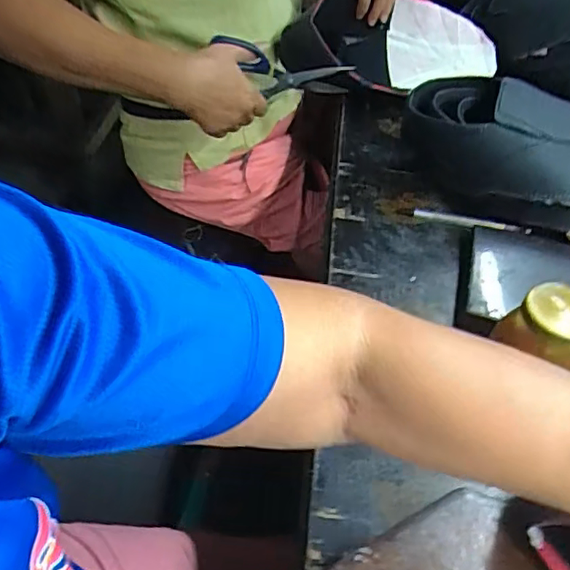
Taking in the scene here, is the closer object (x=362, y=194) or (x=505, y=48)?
(x=362, y=194)

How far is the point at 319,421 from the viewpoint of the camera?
11.68 inches

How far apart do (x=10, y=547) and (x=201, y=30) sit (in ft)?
2.35

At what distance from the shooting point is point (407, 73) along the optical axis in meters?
0.80

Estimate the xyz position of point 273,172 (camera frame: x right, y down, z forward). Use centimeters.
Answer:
(-1.7, -17.4, 86.8)

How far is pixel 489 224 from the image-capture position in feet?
1.99

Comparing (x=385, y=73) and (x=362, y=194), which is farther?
(x=385, y=73)

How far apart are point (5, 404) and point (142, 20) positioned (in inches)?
26.55

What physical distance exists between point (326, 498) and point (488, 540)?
112mm

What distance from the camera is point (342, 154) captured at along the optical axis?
0.72 meters

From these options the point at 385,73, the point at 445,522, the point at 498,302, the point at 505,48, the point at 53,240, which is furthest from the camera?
the point at 385,73

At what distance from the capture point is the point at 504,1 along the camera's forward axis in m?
0.74

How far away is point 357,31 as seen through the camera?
0.78m

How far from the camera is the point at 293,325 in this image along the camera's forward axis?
0.903 ft

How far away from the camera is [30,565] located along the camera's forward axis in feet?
0.73

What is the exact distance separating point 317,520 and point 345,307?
0.626 feet

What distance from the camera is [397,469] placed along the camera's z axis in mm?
431

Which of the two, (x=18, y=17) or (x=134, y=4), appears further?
(x=134, y=4)

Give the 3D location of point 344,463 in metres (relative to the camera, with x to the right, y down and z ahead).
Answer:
(0.045, 0.133, 0.431)

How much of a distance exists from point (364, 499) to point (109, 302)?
0.28 metres

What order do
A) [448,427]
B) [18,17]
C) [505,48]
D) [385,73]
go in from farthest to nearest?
1. [385,73]
2. [505,48]
3. [18,17]
4. [448,427]

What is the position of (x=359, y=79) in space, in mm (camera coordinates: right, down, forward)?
(98, -269, 735)

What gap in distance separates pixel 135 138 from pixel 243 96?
0.26 meters
